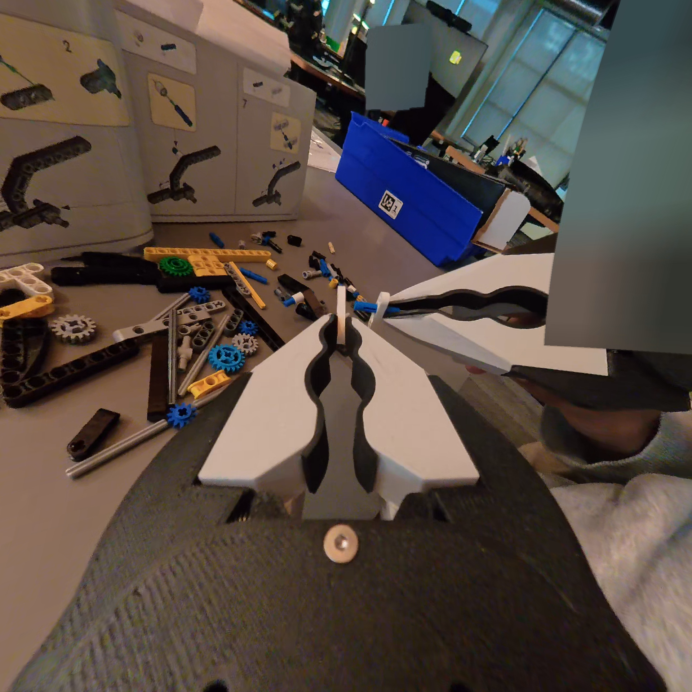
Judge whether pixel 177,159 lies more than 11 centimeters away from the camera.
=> Yes.
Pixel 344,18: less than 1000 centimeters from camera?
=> Yes.
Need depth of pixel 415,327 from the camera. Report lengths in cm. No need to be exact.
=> It's about 15 centimeters away.
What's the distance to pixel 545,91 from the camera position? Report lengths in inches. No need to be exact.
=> 189 inches from the camera.
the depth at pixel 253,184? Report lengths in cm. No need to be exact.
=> Roughly 29 centimeters.
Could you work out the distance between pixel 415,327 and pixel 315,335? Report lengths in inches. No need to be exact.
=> Around 2 inches.
